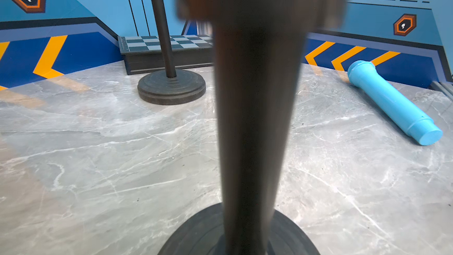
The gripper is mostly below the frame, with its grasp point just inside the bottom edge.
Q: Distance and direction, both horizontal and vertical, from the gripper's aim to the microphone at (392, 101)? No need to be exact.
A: Right 9 inches, up 1 inch.
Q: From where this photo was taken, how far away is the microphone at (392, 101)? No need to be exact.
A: 11 inches.
